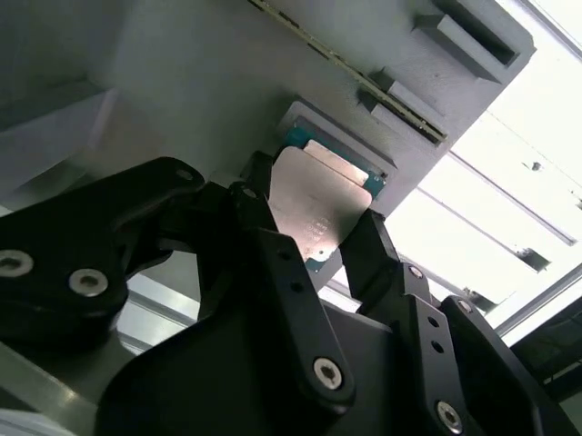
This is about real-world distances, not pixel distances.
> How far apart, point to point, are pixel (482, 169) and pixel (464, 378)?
Around 0.121m, point to point.
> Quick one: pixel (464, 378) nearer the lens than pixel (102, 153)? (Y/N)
Y
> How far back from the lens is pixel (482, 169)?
Its depth is about 0.182m.
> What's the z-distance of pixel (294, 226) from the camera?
The depth is 0.150m.
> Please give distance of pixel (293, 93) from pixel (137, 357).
0.127m
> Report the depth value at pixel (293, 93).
About 0.157m from the camera.
